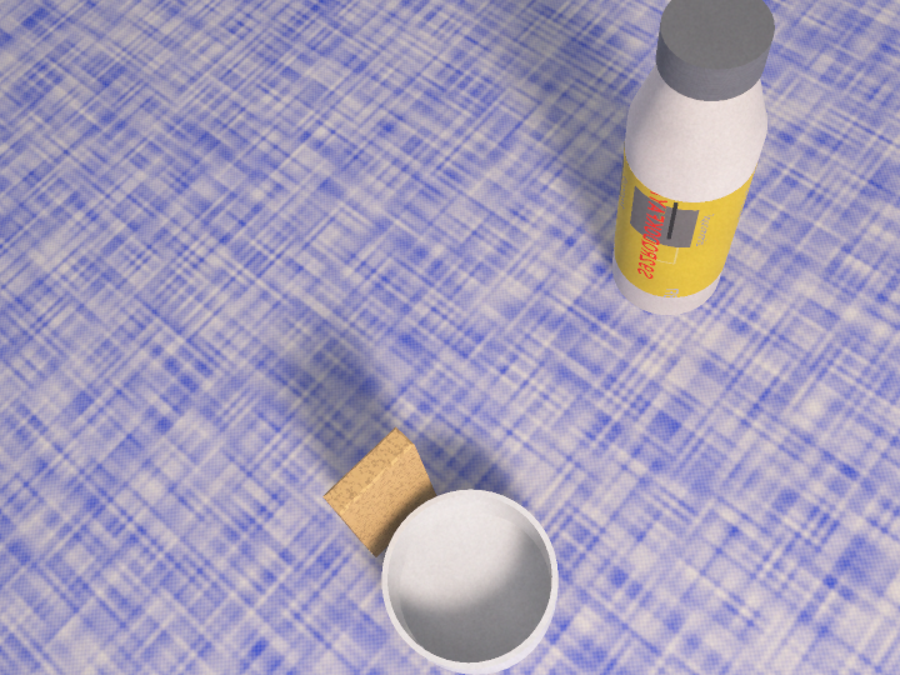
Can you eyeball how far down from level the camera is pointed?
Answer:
Approximately 64 degrees.
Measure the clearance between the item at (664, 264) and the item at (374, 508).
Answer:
Approximately 107mm.
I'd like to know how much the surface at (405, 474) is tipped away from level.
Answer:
Approximately 90 degrees.
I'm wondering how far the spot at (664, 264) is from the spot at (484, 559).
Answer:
Approximately 121mm.
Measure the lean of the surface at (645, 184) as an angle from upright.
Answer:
Approximately 1 degree.
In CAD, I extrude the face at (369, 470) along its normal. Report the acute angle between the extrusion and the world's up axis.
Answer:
Approximately 0 degrees.
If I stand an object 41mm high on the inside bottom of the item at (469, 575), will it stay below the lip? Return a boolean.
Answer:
False
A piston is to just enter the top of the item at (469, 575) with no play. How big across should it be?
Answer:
Approximately 53mm.
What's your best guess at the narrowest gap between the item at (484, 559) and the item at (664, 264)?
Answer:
Approximately 97mm.
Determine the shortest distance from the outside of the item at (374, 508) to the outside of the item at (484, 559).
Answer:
Approximately 5mm.
